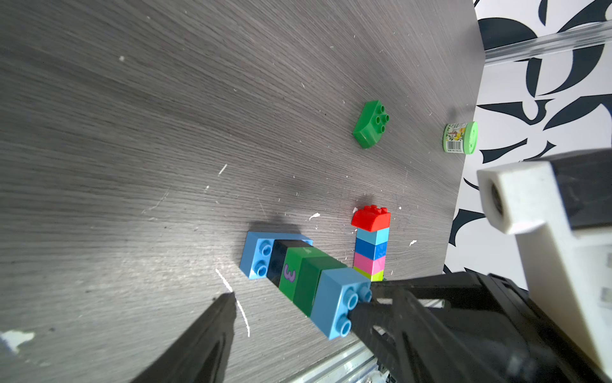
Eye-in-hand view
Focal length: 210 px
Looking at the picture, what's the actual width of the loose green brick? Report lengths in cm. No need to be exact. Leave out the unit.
4
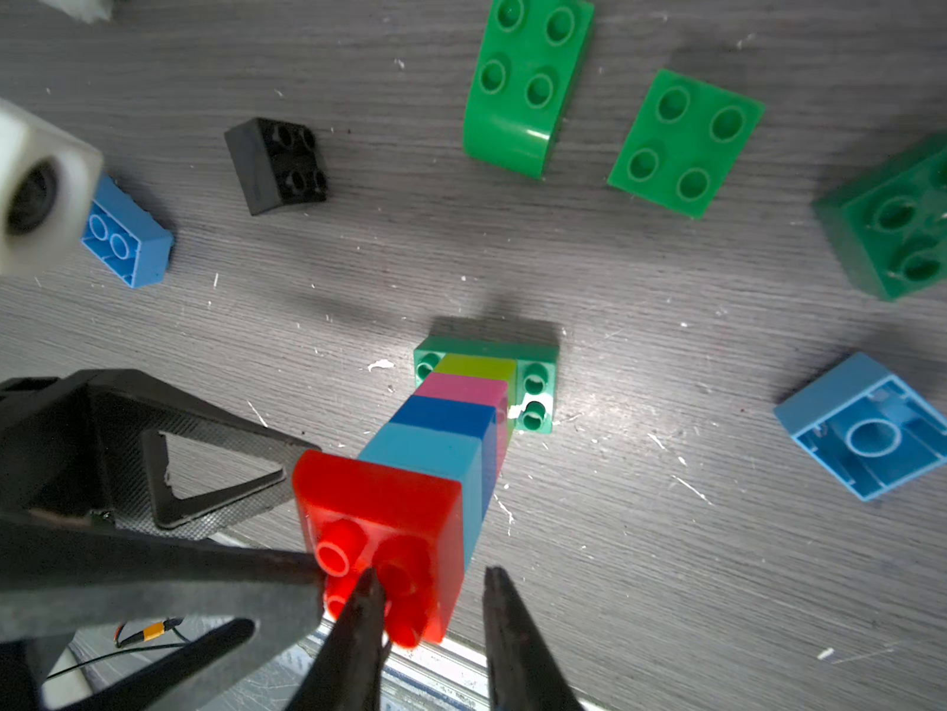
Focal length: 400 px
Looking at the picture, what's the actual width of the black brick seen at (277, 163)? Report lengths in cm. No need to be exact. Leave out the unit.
4
